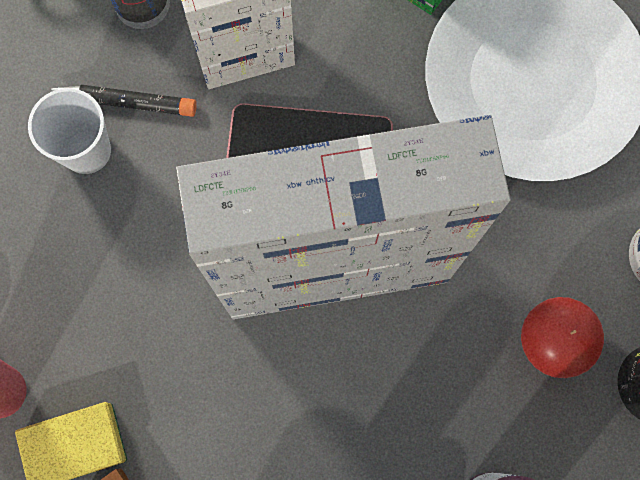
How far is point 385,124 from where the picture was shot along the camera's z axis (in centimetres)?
93.0

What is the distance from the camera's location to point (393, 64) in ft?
3.12

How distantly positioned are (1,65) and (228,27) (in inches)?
10.60

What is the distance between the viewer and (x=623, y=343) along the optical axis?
0.89 metres

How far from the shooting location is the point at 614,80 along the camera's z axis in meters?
0.94

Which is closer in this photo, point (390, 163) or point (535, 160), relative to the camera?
point (390, 163)

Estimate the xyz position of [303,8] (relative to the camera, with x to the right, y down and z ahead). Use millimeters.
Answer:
(-17, -235, 965)

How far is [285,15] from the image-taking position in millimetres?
839

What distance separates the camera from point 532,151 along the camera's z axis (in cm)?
92.3

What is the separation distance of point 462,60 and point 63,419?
1.677ft

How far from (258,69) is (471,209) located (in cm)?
38.9

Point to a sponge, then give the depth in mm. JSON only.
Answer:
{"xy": [72, 444], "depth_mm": 846}

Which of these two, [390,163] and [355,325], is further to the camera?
[355,325]

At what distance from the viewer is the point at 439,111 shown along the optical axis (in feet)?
3.02

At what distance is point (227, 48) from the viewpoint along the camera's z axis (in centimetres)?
86.8

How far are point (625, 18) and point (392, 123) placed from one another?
0.25 m

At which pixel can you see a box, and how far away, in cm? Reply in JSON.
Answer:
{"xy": [342, 215], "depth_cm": 60.1}

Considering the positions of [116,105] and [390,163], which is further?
[116,105]

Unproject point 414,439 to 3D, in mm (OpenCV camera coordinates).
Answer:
(87, 183, 873)
